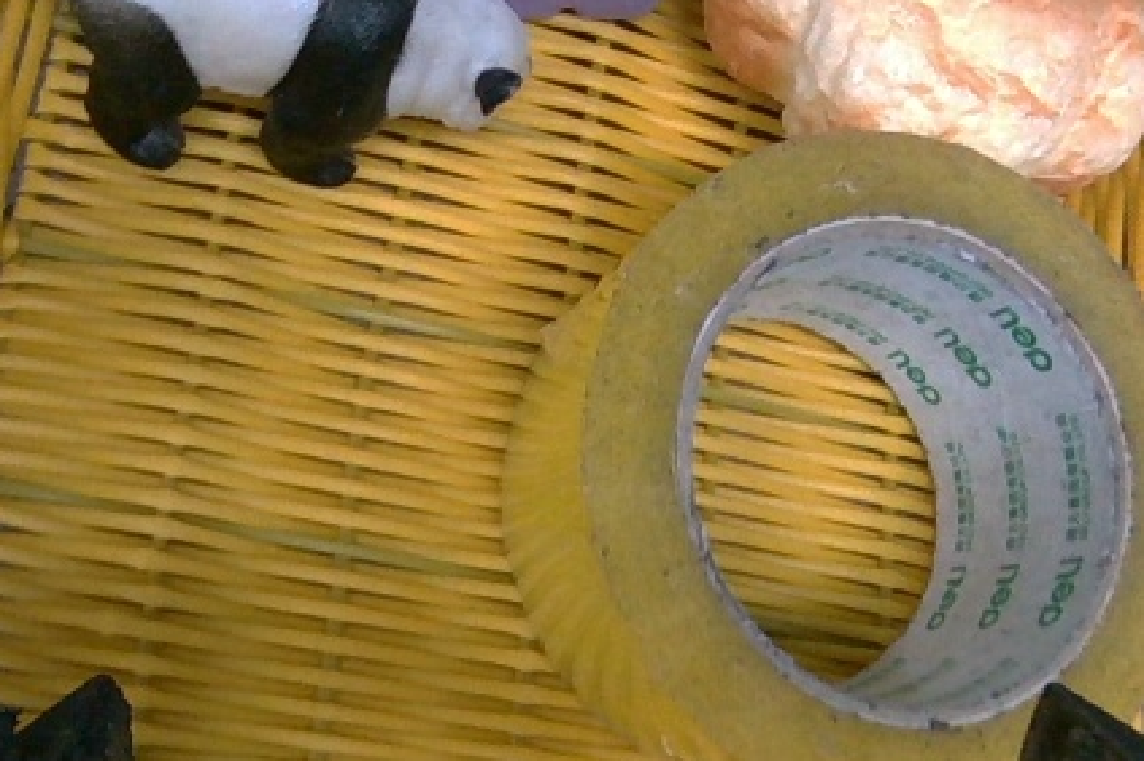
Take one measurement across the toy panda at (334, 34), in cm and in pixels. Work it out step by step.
True size ≈ 7.4 cm
Opposite edges: (71, 8), (530, 54)
Size in pixels = √((530 − 71)² + (54 − 8)²) = 461 px
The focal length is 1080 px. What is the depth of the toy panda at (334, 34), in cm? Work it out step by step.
Distance = focal length × true size ÷ size in pixels = 1080 × 7.4 ÷ 461 = 17.3 cm
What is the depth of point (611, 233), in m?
0.216
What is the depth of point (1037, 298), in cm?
17.7
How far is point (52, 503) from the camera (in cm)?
18.3
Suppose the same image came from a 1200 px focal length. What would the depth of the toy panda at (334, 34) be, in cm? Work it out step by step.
Distance = focal length × true size ÷ size in pixels = 1200 × 7.4 ÷ 461 = 19.3 cm
